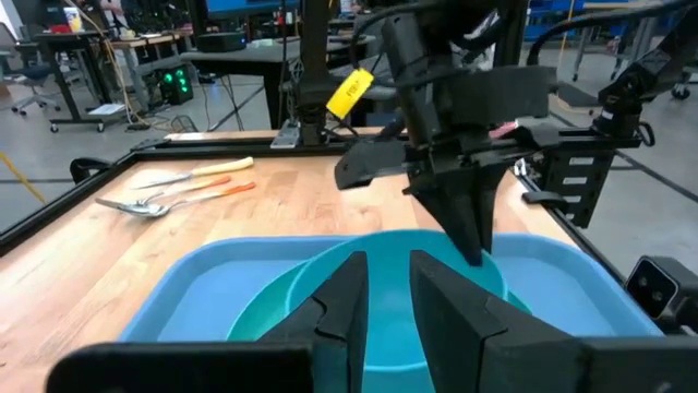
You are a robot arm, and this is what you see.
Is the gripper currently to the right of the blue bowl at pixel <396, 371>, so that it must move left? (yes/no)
No.
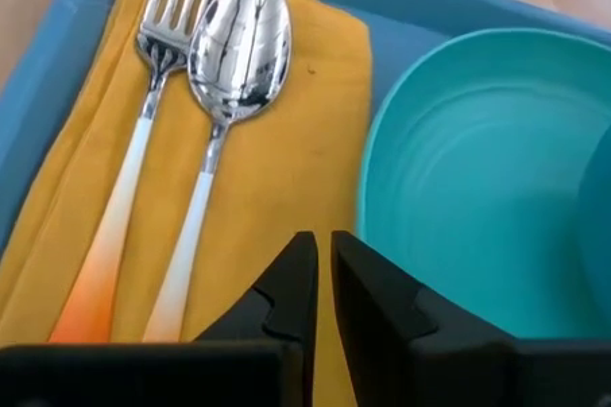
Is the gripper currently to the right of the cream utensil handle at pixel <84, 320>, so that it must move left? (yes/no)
Yes.
